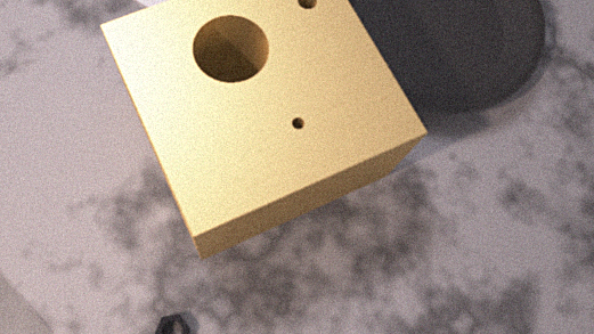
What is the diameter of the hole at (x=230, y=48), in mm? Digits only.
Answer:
38
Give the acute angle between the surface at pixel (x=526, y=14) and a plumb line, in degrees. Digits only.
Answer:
52
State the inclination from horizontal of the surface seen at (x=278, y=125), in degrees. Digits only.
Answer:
0
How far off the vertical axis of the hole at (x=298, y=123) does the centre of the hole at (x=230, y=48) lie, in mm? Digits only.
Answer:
51
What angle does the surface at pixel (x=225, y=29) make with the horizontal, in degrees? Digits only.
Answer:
90
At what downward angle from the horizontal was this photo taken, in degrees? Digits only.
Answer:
70
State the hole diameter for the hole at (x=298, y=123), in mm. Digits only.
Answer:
6
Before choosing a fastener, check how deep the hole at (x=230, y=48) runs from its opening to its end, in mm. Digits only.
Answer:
62
